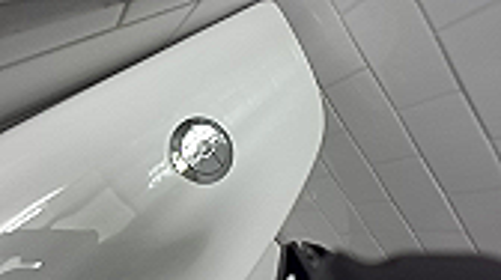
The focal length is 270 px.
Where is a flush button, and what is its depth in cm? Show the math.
Pixel: (198, 150)
Edges: (199, 117), (199, 183)
Span in the image = 183 − 117 = 66 px
Actual span ≈ 5.7 cm
Depth = focal length × actual span ÷ span in the image = 270 × 5.7 ÷ 66 = 23.3 cm
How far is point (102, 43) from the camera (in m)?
0.164
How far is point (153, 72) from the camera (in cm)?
22.4
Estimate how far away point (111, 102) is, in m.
0.198
